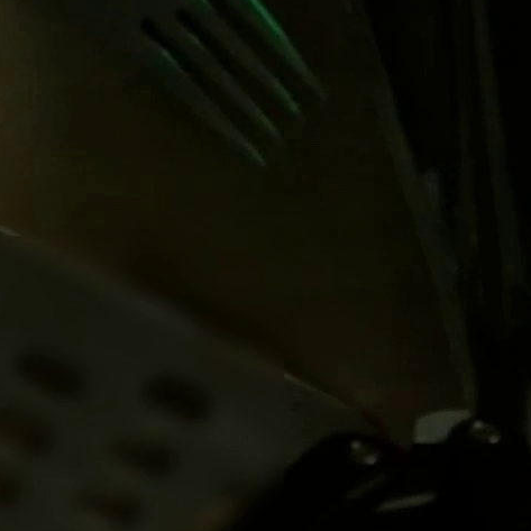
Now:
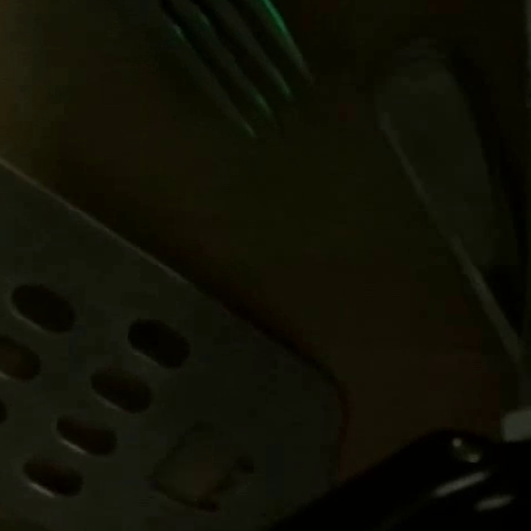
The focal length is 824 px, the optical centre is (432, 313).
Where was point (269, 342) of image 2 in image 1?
[299, 387]
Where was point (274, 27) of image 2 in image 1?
[272, 39]
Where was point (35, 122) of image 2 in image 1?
[17, 172]
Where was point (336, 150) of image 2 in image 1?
[353, 170]
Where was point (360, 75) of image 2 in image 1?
[373, 84]
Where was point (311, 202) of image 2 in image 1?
[331, 229]
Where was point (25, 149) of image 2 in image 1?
[9, 203]
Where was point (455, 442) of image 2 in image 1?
on the gripper
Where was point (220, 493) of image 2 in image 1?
out of view
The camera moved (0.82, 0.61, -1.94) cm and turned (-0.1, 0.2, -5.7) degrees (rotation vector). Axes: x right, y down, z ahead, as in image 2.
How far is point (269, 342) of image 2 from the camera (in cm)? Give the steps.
In image 1: (299, 387)
Lens distortion: small
Corrected for the turn = (299, 387) rotated by (0.1, -0.2, 5.7) degrees = (289, 372)
Shift in y = 372 - 342 = 30 px
Pixels from centre = 372 - 313 = 59 px
Depth = (focal length * move down - pixels from centre * move ahead) / shift = (824 * 0.61 - 59 * (-1.94)) / 30 = (502.64 - (-114.46)) / 30 = 617.1 / 30 = 20.6 cm
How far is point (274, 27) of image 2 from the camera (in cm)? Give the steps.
In image 1: (272, 39)
Lens distortion: small
Corrected for the turn = (272, 39) rotated by (0.1, -0.2, 5.7) degrees = (297, 23)
Shift in x = 297 - 274 = 23 px
Pixels from centre = 297 - 432 = -135 px
Depth = (focal length * move right - pixels from centre * move ahead) / shift = (824 * 0.82 - (-135) * (-1.94)) / 23 = (675.68 - 261.9) / 23 = 413.78 / 23 = 18.0 cm
